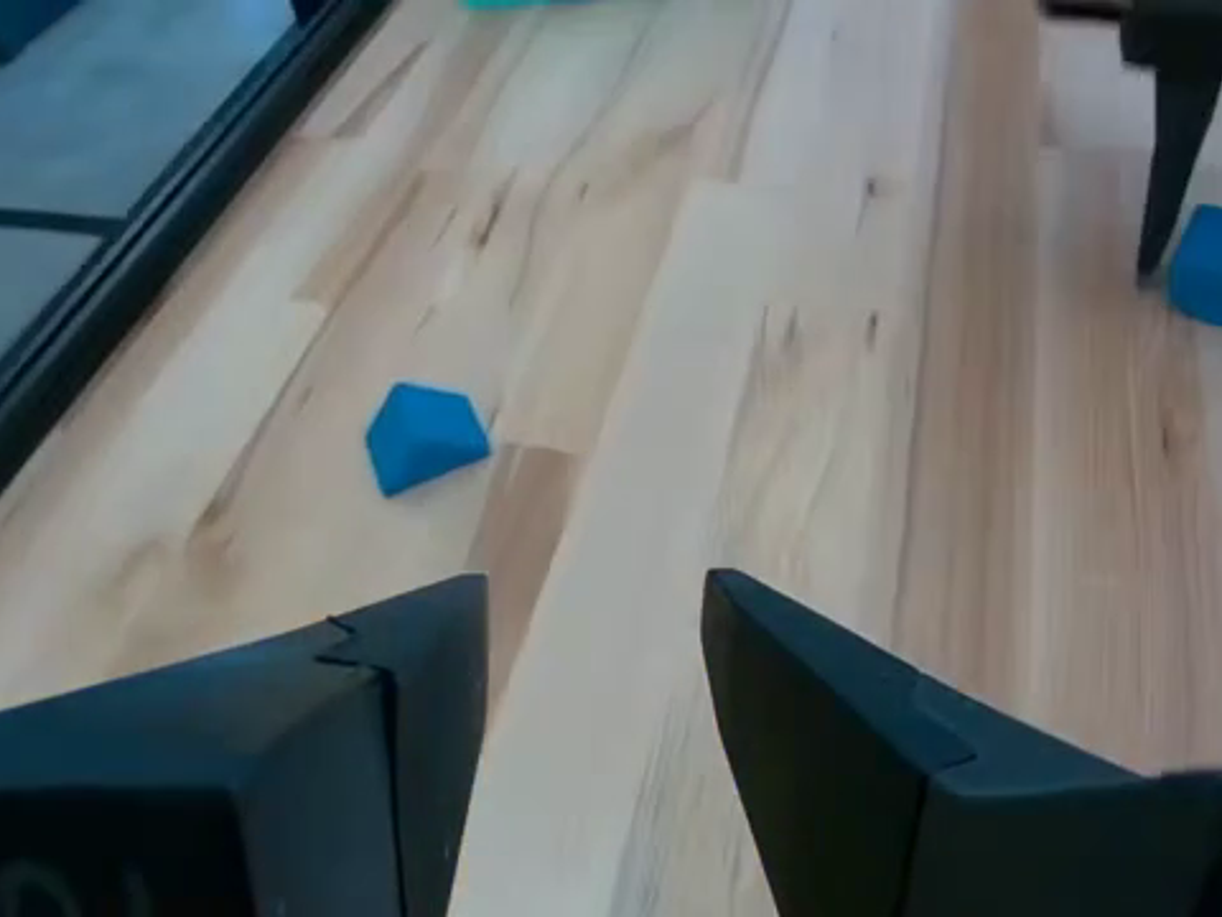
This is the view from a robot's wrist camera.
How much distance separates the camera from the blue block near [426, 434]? Approximately 28.3 cm.
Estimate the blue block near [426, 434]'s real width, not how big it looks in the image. roughly 3.9 cm
